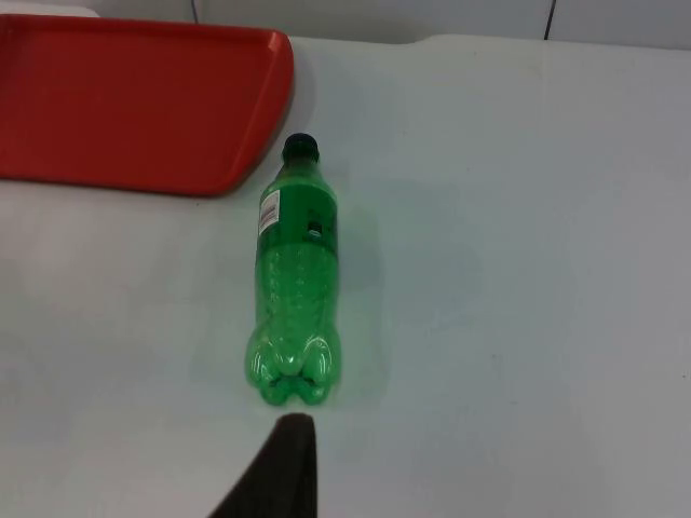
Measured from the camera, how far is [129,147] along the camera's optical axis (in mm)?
607

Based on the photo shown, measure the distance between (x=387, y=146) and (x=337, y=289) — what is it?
0.667 feet

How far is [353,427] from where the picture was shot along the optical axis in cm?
42.9

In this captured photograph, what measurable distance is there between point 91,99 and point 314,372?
16.11 inches

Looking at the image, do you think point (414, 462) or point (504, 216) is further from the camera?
point (504, 216)

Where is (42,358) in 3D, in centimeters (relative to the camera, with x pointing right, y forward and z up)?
(-21.2, 46.6, -5.7)

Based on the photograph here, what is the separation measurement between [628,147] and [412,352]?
0.998 feet

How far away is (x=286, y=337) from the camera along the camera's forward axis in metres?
0.410

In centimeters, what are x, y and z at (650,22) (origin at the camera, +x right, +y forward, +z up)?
(31.7, 68.8, 26.6)

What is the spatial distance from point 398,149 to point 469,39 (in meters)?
0.202

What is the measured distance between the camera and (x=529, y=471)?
40.8cm

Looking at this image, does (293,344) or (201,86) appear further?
(201,86)

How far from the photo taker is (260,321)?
43.8 centimetres

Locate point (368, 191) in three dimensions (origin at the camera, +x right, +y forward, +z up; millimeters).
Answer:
(21, 572, 75)

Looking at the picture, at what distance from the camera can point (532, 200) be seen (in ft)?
1.843

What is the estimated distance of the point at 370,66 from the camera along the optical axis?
2.278ft

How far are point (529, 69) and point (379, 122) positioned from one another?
0.179 meters

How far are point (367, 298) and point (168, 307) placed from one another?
0.149 metres

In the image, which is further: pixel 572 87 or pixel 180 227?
pixel 572 87

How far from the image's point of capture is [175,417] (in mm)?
435

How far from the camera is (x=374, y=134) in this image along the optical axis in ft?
2.042

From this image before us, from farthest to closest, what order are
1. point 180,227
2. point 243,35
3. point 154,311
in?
1. point 243,35
2. point 180,227
3. point 154,311

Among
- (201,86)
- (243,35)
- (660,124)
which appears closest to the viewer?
(660,124)
